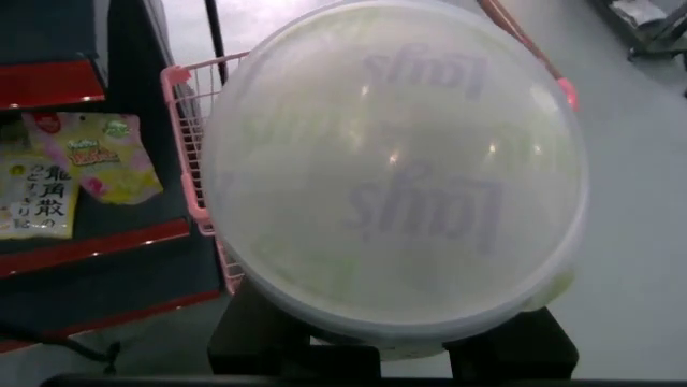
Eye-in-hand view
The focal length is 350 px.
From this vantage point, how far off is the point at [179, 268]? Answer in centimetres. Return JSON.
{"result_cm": 104}
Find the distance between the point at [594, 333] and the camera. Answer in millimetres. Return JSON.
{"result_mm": 1412}
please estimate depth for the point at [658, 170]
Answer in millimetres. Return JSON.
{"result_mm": 1898}
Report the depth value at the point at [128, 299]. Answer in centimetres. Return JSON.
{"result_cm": 99}
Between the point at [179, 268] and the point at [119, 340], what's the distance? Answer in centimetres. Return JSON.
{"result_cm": 29}
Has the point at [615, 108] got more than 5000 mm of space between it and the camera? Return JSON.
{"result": false}
